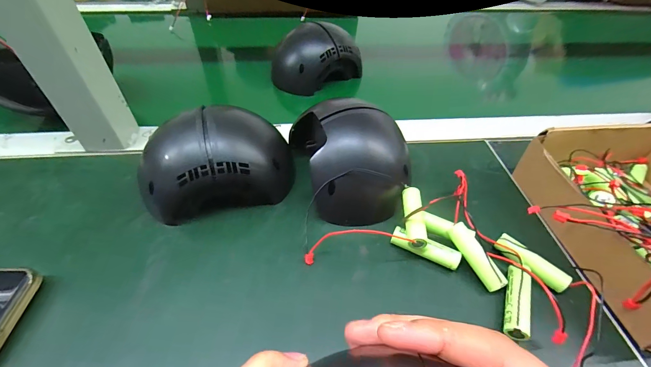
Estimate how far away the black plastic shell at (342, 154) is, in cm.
27.1
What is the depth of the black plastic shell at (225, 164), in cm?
25.7
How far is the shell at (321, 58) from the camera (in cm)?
41.8
